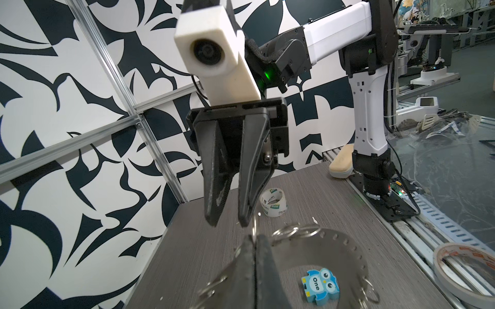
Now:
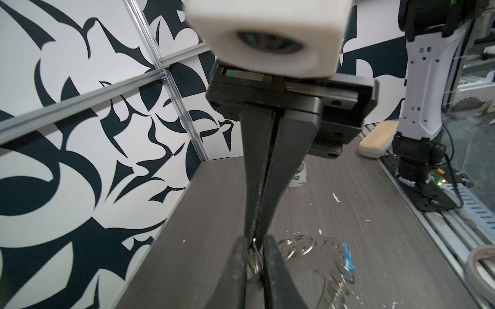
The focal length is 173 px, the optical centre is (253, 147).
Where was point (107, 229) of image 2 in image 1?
[65, 300]
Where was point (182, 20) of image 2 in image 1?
[156, 71]
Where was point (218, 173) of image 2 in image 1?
[198, 213]
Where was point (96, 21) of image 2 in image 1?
[68, 76]
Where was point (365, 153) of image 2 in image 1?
[335, 175]
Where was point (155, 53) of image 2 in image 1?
[129, 101]
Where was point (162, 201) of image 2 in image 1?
[134, 255]
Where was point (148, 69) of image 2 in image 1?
[121, 116]
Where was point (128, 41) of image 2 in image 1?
[101, 92]
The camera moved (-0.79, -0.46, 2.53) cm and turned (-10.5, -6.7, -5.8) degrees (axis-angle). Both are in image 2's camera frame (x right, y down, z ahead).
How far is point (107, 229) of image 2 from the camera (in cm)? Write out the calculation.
Match in image 1: (65, 300)
Lens distortion: small, but non-square pixels can throw off triangulation
Depth: about 45.9 cm
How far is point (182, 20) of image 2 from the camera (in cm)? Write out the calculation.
Match in image 1: (156, 71)
Lens distortion: small, but non-square pixels can throw off triangulation
Depth: about 62.8 cm
